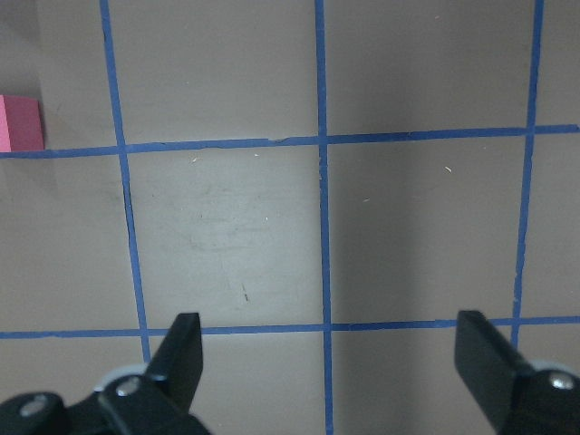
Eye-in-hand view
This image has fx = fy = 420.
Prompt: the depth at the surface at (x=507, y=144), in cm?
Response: Approximately 49.1 cm.

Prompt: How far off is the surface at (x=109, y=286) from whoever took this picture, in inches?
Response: 21.2 in from the camera.

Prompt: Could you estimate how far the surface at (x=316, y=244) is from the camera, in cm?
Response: 52.0 cm from the camera.

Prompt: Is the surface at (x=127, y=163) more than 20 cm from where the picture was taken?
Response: Yes

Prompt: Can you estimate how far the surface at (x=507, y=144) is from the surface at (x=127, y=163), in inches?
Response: Roughly 17.6 in.

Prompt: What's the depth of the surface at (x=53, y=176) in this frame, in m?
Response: Estimated at 0.511 m.

